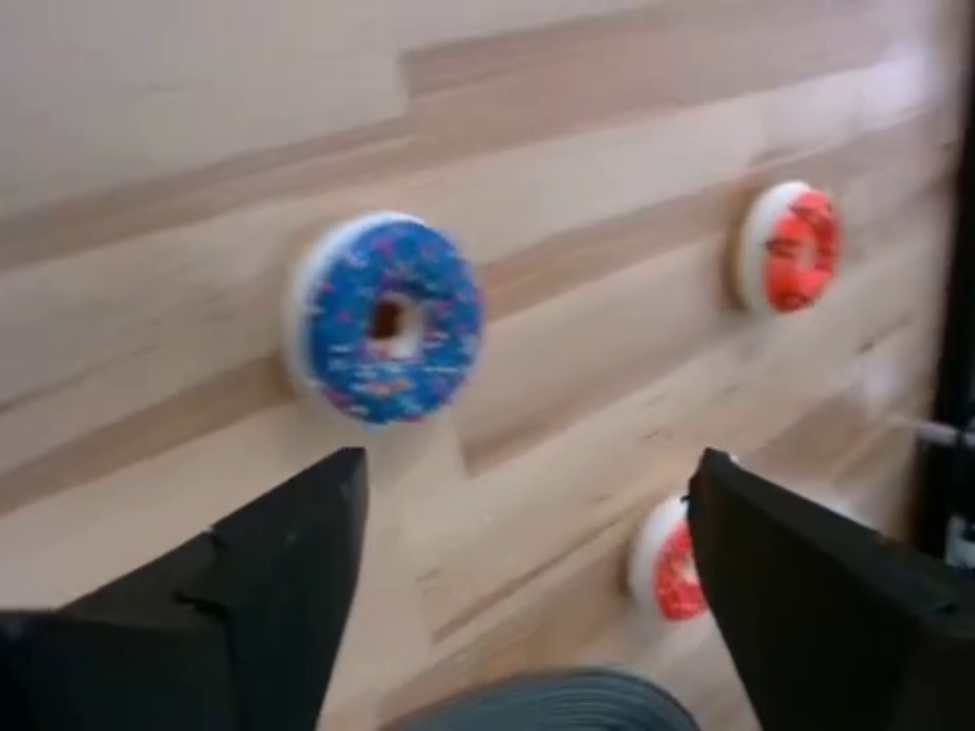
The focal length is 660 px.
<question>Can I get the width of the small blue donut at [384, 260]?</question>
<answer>Approximately 0.043 m</answer>
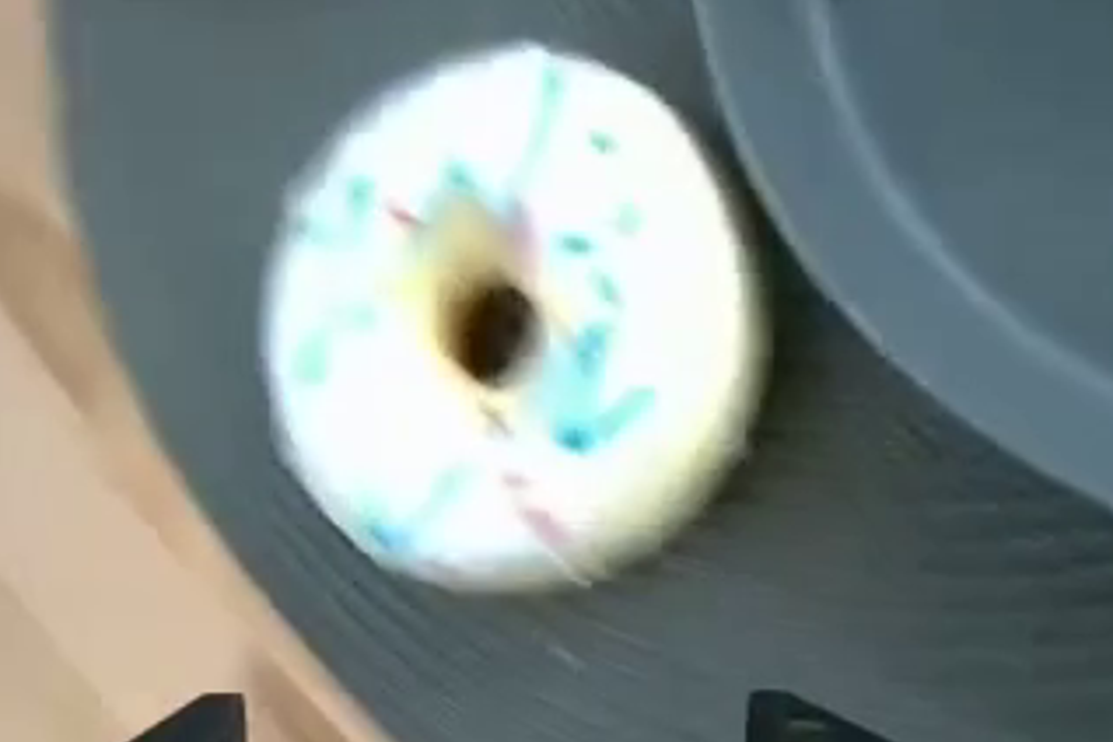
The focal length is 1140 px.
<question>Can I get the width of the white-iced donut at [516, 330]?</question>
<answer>Approximately 0.080 m</answer>
